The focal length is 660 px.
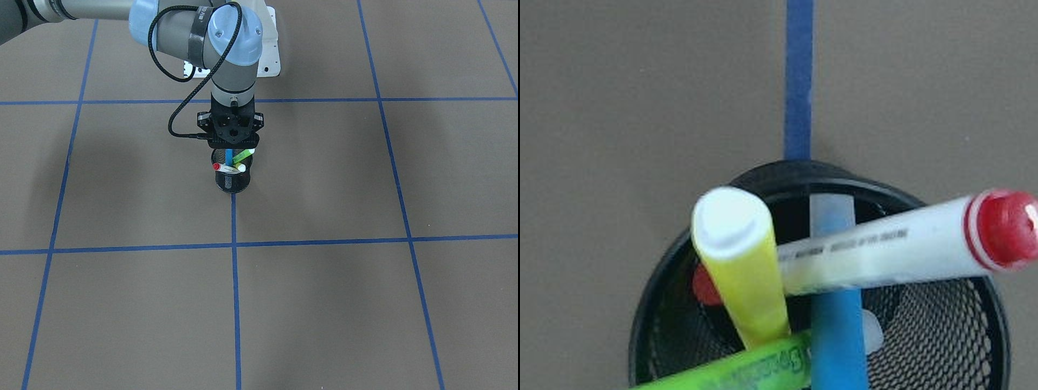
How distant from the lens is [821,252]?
0.158 meters

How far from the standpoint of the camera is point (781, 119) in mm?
242

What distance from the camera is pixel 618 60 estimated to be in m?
0.237

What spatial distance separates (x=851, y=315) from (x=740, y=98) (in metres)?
0.098

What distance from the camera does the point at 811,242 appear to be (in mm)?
164

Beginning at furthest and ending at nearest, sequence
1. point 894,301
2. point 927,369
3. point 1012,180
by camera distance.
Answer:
1. point 1012,180
2. point 894,301
3. point 927,369

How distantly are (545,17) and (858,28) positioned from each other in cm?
11.3

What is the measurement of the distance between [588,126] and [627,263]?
0.052 metres

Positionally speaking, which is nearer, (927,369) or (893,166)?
(927,369)

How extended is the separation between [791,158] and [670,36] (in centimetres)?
6.2

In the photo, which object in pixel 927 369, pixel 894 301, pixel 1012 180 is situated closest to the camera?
pixel 927 369

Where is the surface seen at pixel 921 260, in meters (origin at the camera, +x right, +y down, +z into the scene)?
(0.029, 0.013, 0.133)

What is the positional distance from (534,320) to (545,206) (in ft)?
0.142

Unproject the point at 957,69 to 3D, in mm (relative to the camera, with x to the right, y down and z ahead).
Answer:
(66, -47, 242)

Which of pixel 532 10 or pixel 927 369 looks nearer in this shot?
pixel 927 369

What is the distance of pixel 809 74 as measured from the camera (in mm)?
240

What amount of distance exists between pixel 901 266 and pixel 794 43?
0.408ft

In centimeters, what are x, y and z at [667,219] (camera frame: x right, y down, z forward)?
(-4.1, 0.9, 24.5)

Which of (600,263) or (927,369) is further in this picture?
(600,263)

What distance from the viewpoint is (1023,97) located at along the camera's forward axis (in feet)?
0.801

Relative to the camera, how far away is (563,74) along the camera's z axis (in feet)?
0.777

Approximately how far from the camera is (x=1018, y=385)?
259 millimetres

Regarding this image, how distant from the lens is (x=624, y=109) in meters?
0.239
